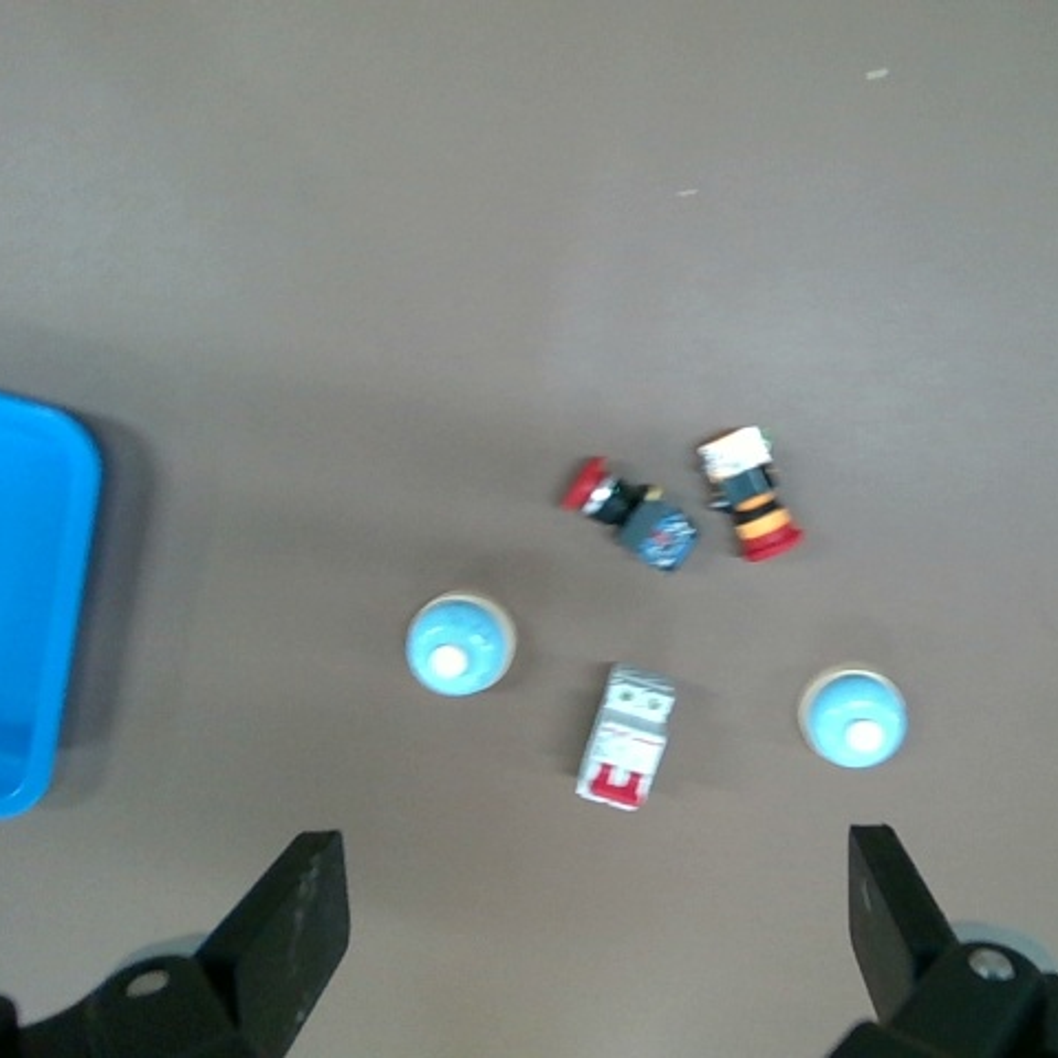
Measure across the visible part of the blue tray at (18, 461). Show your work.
True span ~ 25.8 cm
Opposite edges: (22, 400), (22, 812)
Apparent span = 812 - 400 = 412 px
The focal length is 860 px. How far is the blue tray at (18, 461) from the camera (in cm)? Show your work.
Distance from the camera = focal length * true span / apparent span = 860 * 25.8 / 412 = 53.9 cm
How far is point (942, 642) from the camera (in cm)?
54.5
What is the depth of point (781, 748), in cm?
55.7
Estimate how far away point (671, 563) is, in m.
0.508
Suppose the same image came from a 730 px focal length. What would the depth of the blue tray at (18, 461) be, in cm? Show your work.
Distance from the camera = focal length * true span / apparent span = 730 * 25.8 / 412 = 45.7 cm
